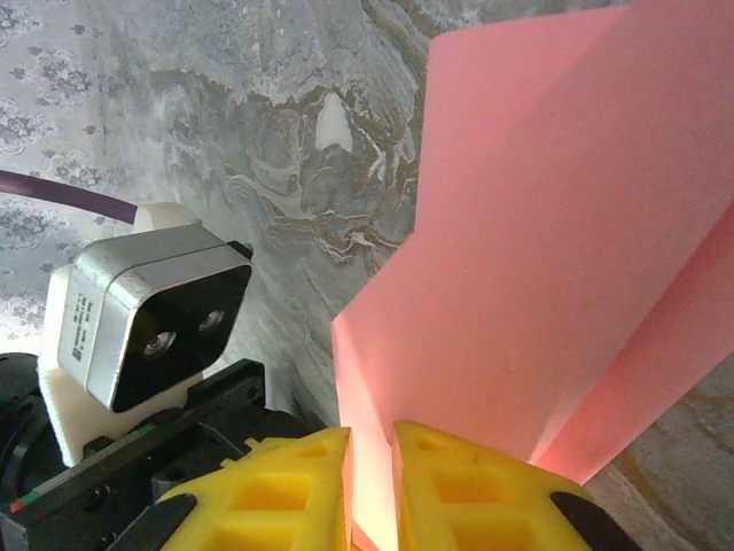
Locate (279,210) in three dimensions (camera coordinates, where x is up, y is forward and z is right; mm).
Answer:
(26, 179, -36)

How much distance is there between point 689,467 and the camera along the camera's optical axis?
0.071 metres

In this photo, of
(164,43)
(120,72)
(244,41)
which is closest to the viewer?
(244,41)

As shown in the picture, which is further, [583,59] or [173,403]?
[173,403]

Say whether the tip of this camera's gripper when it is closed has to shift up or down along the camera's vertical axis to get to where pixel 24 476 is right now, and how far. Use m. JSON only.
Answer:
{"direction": "down", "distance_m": 0.032}

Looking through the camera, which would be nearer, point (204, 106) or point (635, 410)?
point (635, 410)

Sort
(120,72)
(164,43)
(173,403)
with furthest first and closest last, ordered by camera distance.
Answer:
(120,72), (164,43), (173,403)

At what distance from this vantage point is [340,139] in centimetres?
13.8

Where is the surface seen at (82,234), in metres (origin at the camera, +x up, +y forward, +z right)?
(0.055, 0.591, -0.382)

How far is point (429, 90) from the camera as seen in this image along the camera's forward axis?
0.344 feet

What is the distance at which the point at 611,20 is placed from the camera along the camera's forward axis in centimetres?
7.1

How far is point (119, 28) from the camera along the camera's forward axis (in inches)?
15.42

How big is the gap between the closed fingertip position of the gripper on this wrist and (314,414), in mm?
88

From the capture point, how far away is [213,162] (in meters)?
0.234

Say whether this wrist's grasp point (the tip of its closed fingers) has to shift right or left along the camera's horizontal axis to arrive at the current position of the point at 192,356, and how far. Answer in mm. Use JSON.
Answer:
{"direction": "left", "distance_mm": 53}

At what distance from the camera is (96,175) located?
23.01 inches

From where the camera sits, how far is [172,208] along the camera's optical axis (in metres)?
0.154

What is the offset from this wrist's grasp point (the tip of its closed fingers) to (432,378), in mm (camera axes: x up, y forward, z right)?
(9, 22, 15)

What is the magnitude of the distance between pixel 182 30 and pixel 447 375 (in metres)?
0.248

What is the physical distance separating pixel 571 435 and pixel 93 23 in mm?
636

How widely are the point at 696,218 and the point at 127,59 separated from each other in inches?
17.45

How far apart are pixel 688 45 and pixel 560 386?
2.31 inches

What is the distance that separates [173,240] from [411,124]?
0.229 feet

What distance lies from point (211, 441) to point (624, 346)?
126mm

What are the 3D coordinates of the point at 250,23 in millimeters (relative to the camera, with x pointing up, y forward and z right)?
(102, 179, -47)

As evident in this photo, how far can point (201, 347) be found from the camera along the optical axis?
0.133 metres

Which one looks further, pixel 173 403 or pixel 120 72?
pixel 120 72
